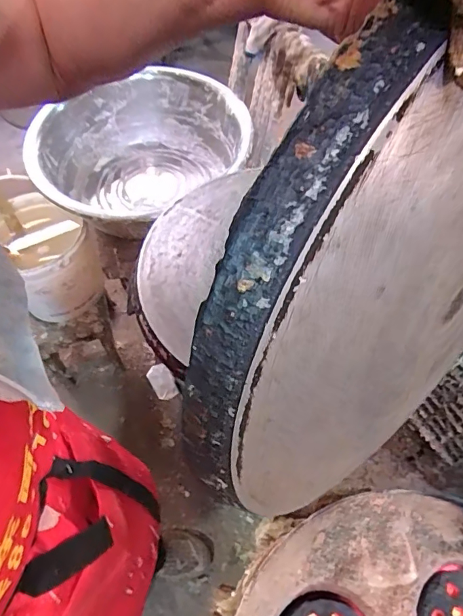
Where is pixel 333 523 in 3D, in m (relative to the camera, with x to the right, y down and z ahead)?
(0.110, 0.232, 0.496)

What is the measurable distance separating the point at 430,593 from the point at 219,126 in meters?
1.07

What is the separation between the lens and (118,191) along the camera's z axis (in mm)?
1231

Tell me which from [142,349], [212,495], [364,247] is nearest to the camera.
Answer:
[364,247]

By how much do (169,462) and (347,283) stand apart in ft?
4.40

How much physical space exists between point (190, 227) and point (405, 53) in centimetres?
53.8

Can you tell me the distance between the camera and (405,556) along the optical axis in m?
0.47

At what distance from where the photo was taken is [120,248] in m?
1.08

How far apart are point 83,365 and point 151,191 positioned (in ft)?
2.04

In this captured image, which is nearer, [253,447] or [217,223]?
[253,447]

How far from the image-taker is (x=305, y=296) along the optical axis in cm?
18.1

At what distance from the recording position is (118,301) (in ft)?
5.65

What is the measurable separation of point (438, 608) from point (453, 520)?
8.8cm

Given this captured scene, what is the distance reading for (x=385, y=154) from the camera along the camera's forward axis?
0.547ft

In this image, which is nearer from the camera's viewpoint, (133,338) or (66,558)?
(66,558)

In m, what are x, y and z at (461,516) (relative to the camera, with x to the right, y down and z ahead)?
(0.251, 0.228, 0.503)

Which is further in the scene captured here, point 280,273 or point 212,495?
point 212,495

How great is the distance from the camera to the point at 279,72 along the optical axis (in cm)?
96.7

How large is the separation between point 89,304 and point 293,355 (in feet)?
3.91

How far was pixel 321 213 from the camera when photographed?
16.4 centimetres

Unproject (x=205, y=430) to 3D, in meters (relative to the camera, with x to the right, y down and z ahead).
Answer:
(-0.012, 0.057, 0.216)

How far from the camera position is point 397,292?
234mm

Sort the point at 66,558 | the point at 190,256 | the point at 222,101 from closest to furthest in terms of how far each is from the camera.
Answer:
the point at 66,558 < the point at 190,256 < the point at 222,101
